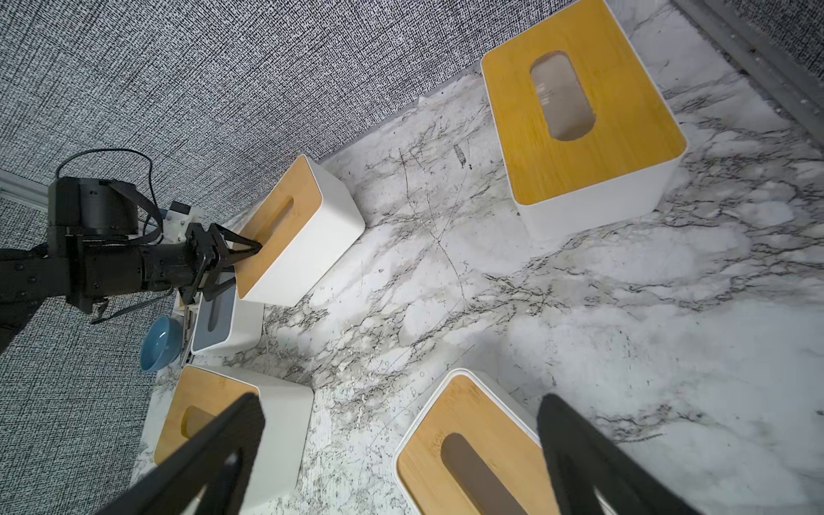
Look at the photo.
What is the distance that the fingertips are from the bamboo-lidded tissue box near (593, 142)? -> Something like 26.9cm.
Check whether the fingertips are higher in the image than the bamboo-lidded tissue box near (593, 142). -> No.
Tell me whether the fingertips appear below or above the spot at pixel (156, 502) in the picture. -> The fingertips appear above the spot at pixel (156, 502) in the picture.
